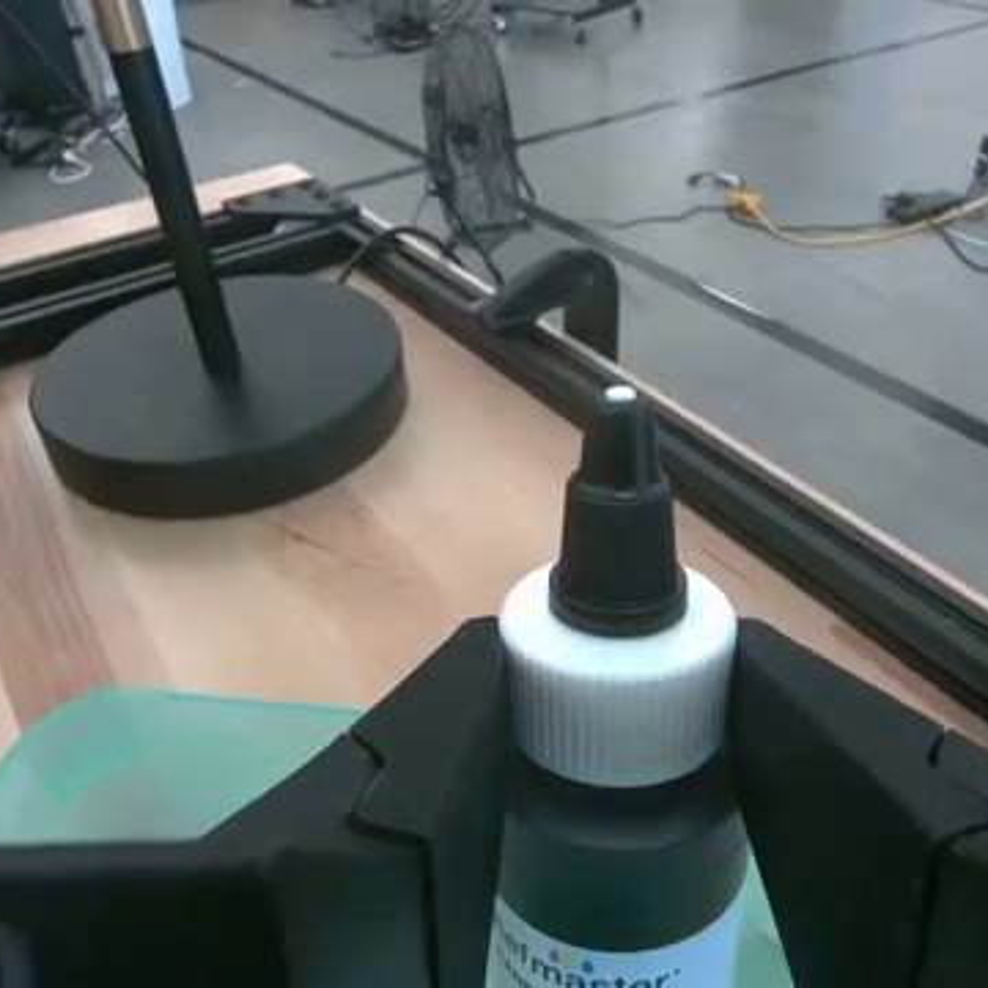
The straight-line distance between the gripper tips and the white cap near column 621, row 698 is 0.02 metres.
